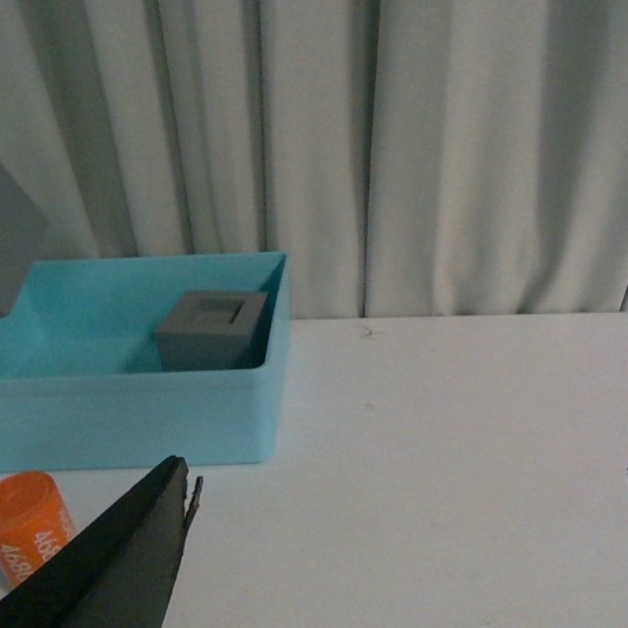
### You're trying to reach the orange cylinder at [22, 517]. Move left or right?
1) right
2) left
2

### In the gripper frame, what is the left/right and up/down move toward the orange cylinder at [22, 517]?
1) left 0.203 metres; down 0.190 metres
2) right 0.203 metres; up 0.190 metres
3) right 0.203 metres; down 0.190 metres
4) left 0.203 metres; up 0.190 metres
1

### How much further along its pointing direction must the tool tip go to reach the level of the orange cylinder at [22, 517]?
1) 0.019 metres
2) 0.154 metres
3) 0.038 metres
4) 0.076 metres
2

